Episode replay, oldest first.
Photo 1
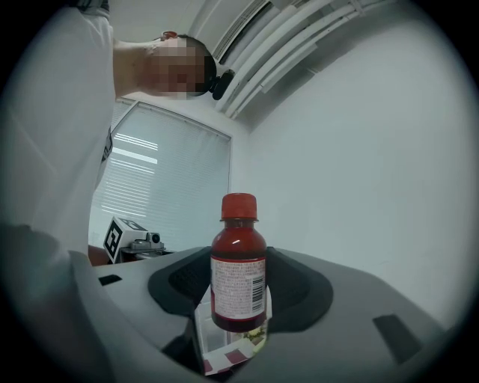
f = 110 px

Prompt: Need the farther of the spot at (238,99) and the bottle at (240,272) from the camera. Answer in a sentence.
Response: In this photo, of the spot at (238,99) and the bottle at (240,272), the more distant one is the spot at (238,99).

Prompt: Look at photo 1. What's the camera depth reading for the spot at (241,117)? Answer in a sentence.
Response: The spot at (241,117) has a depth from the camera of 140.2 cm.

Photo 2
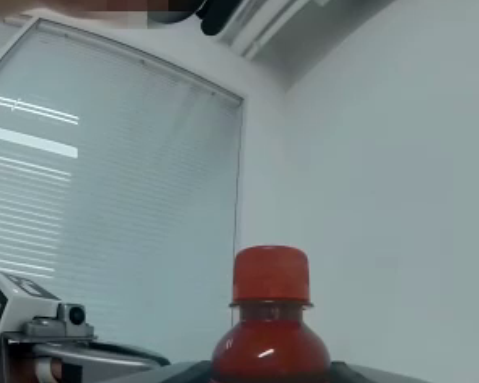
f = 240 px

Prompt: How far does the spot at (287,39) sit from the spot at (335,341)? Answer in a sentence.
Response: The distance separating the spot at (335,341) and the spot at (287,39) is roughly 189.2 cm.

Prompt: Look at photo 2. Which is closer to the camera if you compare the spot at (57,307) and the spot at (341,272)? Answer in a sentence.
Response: Looking at the spot at (57,307) and the spot at (341,272), what sits nearer the lens is the spot at (57,307).

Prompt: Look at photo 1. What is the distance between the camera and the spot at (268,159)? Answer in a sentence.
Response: The distance between the camera and the spot at (268,159) comes out to 102.6 cm.

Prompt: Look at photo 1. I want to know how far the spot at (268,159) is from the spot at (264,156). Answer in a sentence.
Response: The actual distance between the spot at (268,159) and the spot at (264,156) is close to 7.7 cm.

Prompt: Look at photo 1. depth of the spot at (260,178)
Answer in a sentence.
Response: The z-distance from the camera to the spot at (260,178) is 105.7 cm.

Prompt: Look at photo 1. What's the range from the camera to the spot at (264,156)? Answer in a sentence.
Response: Looking through the camera, the spot at (264,156) is about 107.8 cm away.

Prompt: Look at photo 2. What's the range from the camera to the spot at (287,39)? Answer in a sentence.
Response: The spot at (287,39) has a depth from the camera of 166.6 cm.

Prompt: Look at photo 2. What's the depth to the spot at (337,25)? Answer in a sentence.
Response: The z-distance from the camera to the spot at (337,25) is 121.9 cm.

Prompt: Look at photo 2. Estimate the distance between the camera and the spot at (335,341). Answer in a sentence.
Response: As far as I can tell, the spot at (335,341) is 68.6 cm from the camera.

